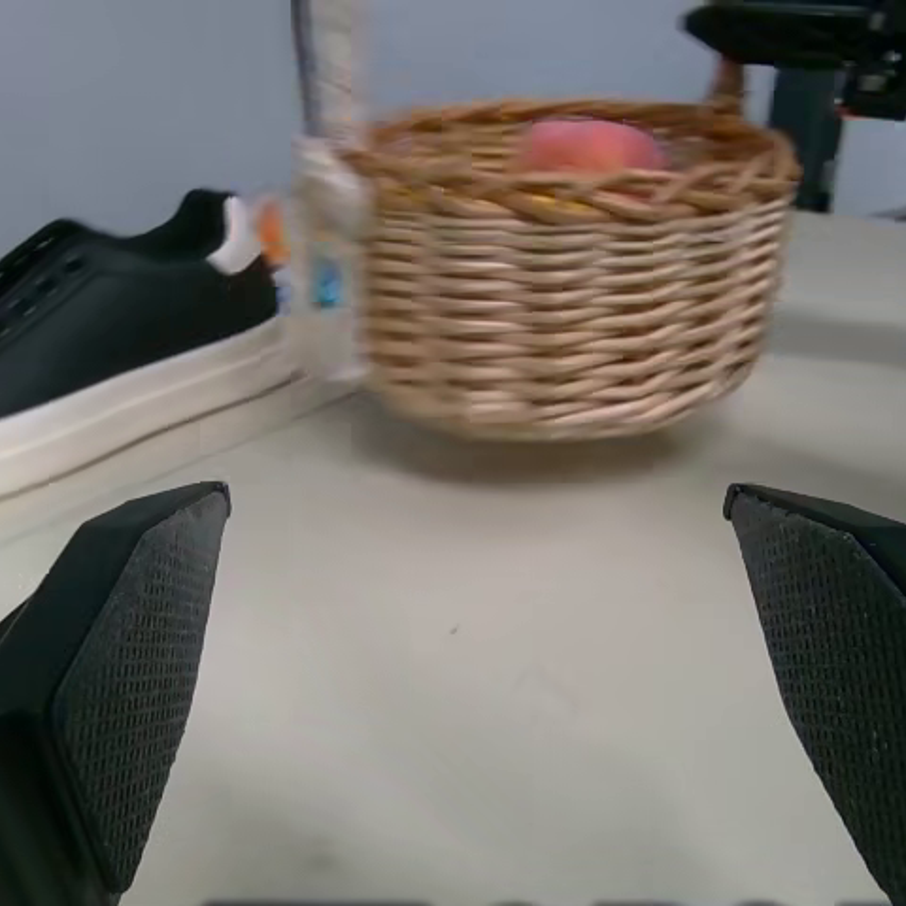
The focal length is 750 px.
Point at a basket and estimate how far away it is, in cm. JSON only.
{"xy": [552, 306], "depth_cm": 26.0}
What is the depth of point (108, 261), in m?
0.361
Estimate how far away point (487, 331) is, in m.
0.267
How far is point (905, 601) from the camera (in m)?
0.067
